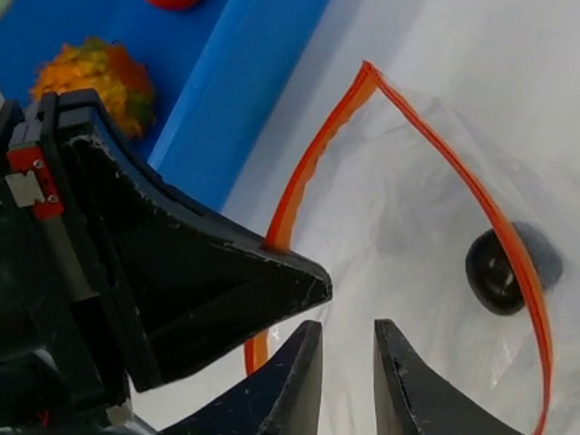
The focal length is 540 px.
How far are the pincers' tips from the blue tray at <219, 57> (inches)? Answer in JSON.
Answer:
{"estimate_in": 12.2}
